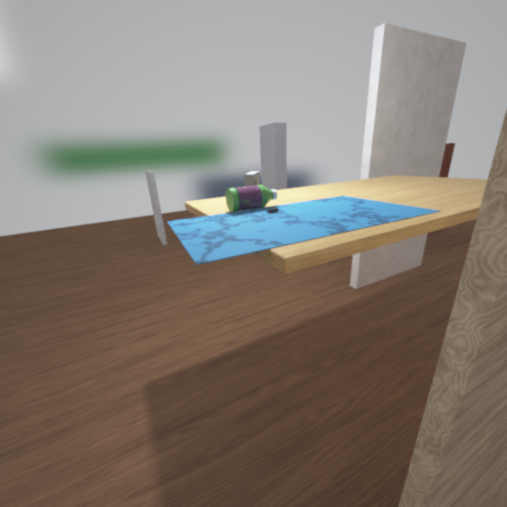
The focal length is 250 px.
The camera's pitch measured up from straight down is 69 degrees.
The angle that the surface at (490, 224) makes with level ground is 90 degrees.
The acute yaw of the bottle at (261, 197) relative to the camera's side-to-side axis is 25 degrees.
